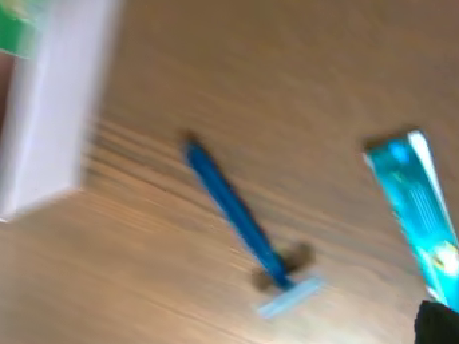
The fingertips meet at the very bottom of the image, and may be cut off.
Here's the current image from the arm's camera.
The straight-line distance between the gripper tips and the razor seen at (248, 234) is 0.182 m.
